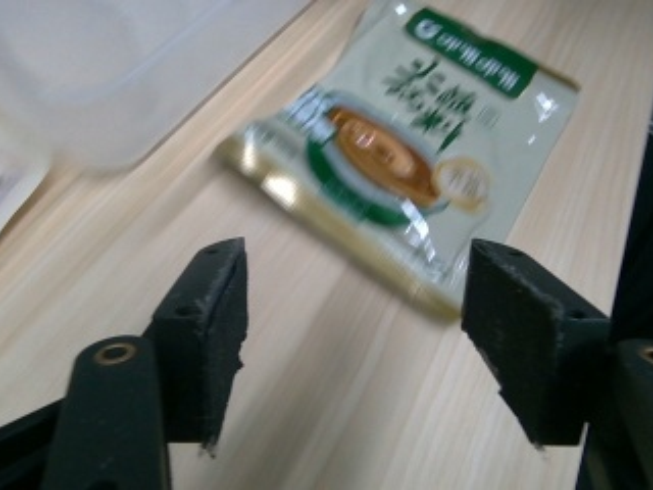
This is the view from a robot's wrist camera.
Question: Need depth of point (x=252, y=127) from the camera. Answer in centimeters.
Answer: About 18.6 centimeters

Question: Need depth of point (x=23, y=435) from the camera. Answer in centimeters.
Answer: About 6.0 centimeters

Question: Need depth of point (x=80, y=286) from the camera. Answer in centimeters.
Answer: About 16.0 centimeters

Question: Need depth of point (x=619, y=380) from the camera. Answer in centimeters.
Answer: About 6.5 centimeters

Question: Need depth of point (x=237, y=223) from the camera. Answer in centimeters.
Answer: About 18.2 centimeters

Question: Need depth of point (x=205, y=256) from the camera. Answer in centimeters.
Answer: About 9.3 centimeters

